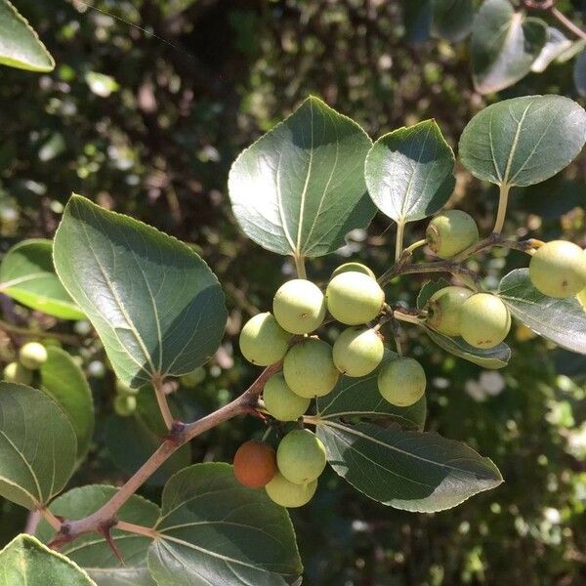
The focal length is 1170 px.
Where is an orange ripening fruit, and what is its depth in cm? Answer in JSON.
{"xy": [255, 464], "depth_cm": 31.7}
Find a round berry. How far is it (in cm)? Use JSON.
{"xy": [354, 298], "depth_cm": 28.4}
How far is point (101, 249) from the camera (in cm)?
32.2
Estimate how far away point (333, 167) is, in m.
0.325
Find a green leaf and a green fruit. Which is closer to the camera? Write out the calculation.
Green leaf: pixel (140, 293), depth ≈ 32.7 cm
Green fruit: pixel (311, 368), depth ≈ 28.9 cm
Comparison: 28.9 < 32.7
Closer to the camera: green fruit
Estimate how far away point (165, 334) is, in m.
0.330
